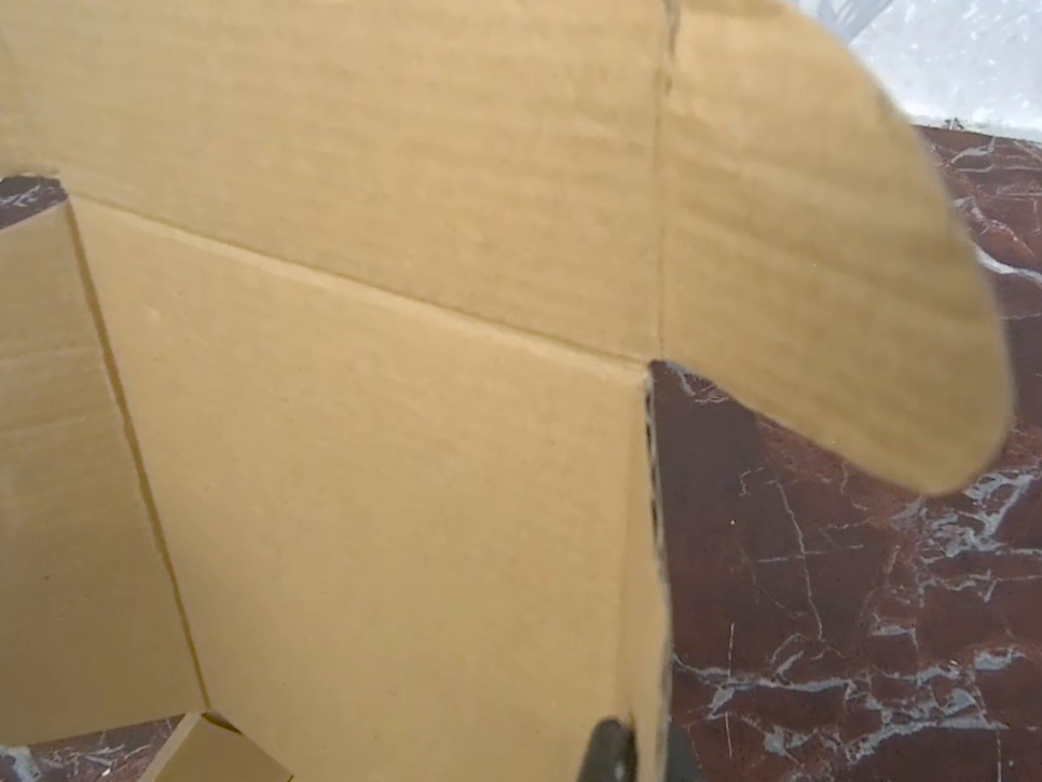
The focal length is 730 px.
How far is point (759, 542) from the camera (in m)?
0.306
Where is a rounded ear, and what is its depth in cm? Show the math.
Position in the image: (801, 128)
Edge pixels: (665, 233), (962, 228)
Apparent span = sqrt((962 - 665)**2 + (233 - 228)**2) = 297 px
True span ~ 2.8 cm
Depth = focal length * true span / apparent span = 730 * 2.8 / 297 = 6.9 cm
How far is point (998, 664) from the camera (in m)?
0.267
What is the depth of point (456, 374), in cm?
10.4
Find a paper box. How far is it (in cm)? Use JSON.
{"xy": [450, 174], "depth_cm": 8.8}
